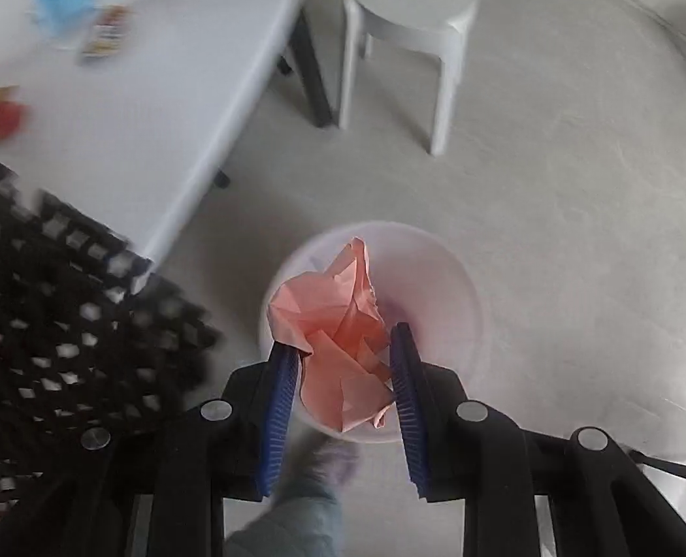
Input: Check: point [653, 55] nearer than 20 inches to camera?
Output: No.
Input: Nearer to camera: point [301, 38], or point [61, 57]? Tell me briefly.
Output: I'd say point [61, 57].
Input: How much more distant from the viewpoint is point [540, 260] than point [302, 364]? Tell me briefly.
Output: Point [540, 260] is farther by 33.5 inches.
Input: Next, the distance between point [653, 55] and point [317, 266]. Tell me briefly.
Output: Just about 67.2 inches.
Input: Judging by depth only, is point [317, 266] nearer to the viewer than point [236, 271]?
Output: Yes.
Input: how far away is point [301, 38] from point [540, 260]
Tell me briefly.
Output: Close to 31.3 inches.
